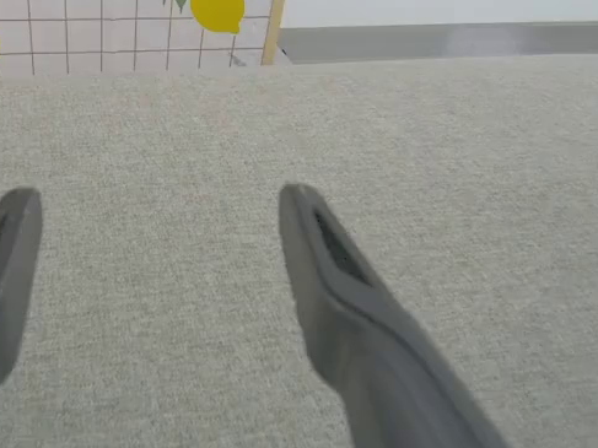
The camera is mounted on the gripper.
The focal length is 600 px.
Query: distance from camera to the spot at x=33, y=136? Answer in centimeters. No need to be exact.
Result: 26 centimeters.
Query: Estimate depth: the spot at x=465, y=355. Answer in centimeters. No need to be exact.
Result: 22 centimeters.
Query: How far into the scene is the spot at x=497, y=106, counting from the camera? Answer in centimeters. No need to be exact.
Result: 37 centimeters.
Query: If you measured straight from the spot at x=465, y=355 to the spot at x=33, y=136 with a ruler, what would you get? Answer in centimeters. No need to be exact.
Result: 19 centimeters.
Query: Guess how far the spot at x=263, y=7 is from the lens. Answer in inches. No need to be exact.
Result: 31 inches.
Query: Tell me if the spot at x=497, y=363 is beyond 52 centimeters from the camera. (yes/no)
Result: No.
